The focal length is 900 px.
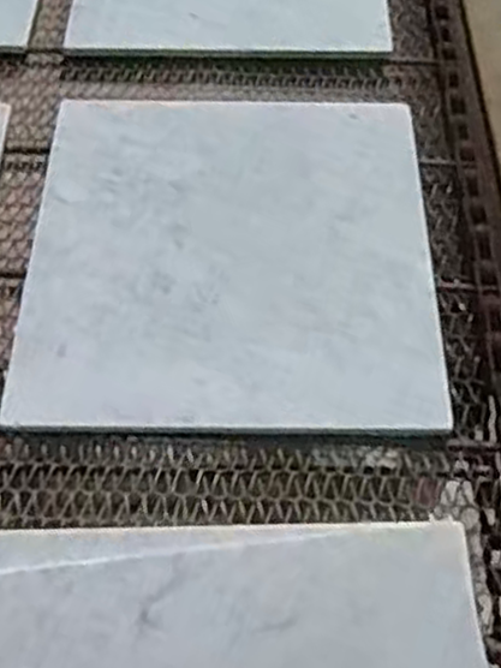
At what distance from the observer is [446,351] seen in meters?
0.65

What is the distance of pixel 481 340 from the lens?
654 millimetres

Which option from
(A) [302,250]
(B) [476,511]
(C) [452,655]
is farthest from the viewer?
(A) [302,250]

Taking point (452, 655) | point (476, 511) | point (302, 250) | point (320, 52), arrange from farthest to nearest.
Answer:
point (320, 52) > point (302, 250) > point (476, 511) > point (452, 655)

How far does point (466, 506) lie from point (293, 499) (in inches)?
4.41

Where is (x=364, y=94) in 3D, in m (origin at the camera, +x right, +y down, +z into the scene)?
(0.103, -0.216, 0.795)

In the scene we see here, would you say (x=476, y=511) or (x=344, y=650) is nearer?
(x=344, y=650)

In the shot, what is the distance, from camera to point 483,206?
2.310ft

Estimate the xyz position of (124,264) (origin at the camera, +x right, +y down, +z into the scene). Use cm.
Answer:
(-9.4, -5.2, 67.5)

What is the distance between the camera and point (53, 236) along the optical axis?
0.69 metres

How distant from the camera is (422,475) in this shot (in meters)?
0.61

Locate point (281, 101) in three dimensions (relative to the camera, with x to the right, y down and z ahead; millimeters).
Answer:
(27, -201, 764)

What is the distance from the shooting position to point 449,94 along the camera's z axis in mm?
781

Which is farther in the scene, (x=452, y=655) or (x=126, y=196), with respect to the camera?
(x=126, y=196)

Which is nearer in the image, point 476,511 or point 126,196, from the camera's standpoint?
point 476,511

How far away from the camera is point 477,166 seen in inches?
29.03

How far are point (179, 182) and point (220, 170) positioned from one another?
0.117ft

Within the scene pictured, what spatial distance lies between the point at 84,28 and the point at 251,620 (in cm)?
54.0

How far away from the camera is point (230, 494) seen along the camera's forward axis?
1.985 ft

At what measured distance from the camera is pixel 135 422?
0.61 meters

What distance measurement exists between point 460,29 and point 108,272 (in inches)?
16.45

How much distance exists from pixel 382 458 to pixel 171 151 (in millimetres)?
301

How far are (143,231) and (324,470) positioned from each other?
227 millimetres
